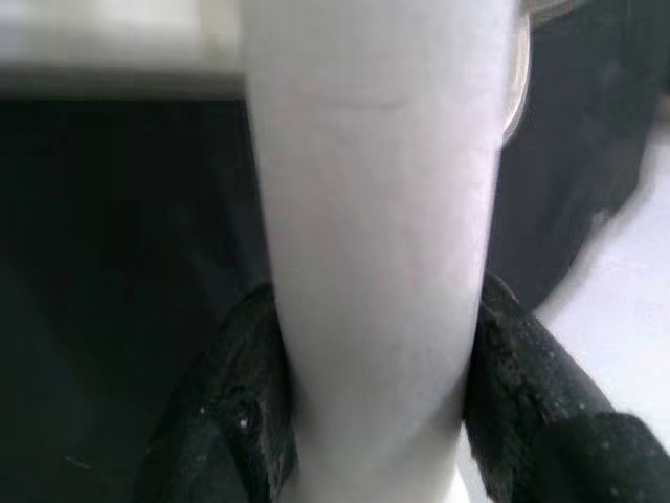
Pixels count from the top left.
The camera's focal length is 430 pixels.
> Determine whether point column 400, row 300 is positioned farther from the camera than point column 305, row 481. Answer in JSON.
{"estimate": false}
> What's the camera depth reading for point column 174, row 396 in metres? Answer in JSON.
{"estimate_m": 0.065}
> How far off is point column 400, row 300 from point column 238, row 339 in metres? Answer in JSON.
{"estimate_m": 0.027}
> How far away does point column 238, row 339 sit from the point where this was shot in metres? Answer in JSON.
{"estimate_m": 0.068}
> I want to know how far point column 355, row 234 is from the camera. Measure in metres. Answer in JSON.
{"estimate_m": 0.056}
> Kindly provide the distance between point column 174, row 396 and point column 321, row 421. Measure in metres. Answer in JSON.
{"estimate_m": 0.025}
